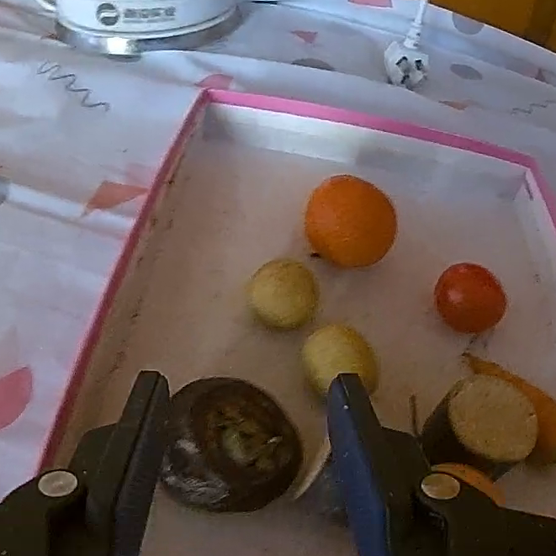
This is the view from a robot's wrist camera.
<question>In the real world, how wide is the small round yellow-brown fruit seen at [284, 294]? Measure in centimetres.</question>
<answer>2.5 cm</answer>
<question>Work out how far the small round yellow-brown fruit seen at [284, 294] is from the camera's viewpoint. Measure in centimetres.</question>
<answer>18.4 cm</answer>
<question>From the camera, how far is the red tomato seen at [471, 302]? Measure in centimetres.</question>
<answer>18.8 cm</answer>
